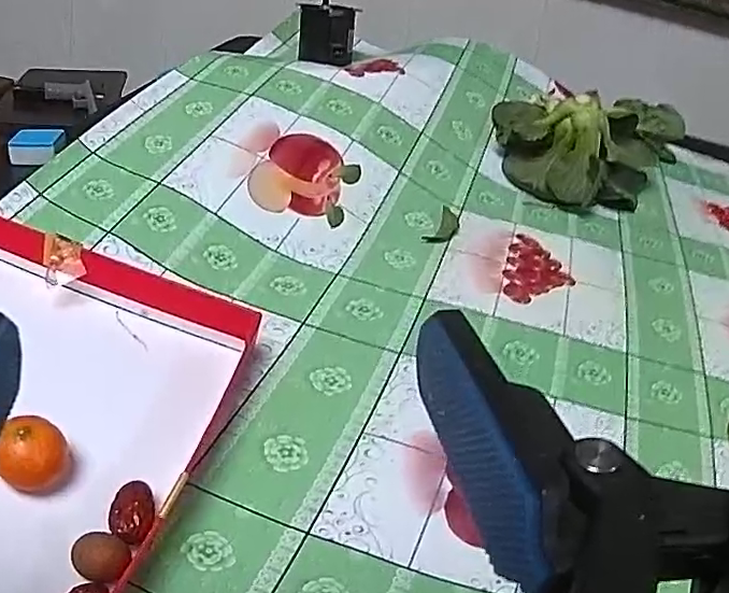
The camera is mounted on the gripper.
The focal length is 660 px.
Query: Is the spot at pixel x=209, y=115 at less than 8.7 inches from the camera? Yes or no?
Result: No.
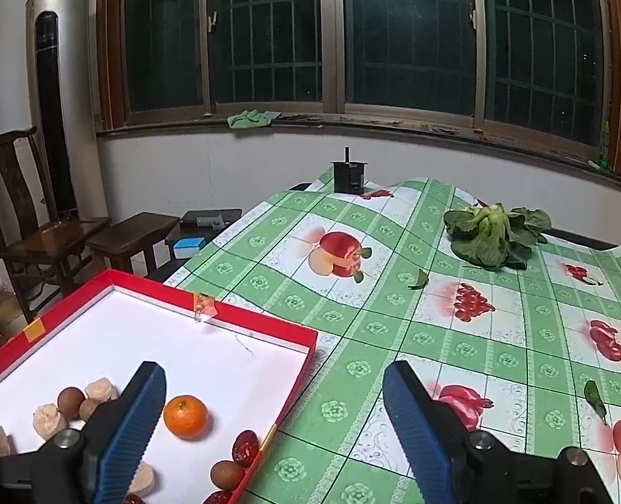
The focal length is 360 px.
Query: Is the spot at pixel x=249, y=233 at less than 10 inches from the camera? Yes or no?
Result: No.
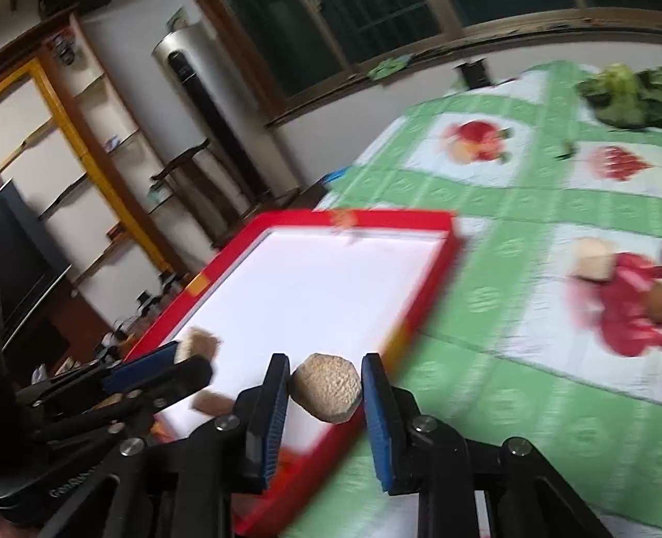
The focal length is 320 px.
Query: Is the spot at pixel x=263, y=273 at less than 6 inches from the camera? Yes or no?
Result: No.
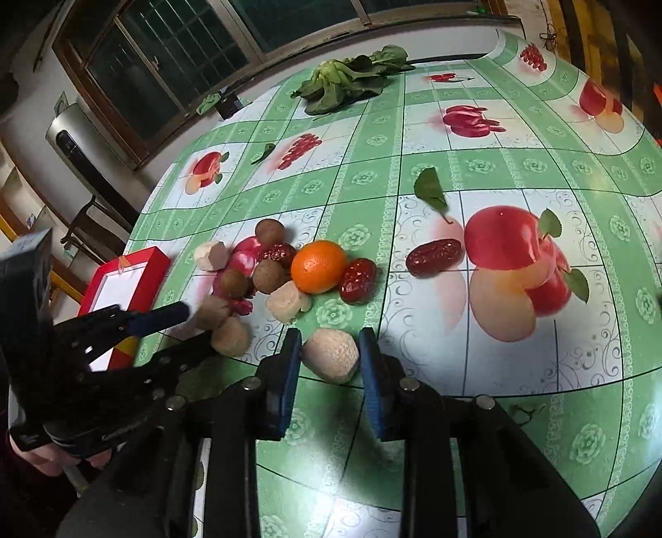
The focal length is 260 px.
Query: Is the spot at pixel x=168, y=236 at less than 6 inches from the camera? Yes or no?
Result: No.
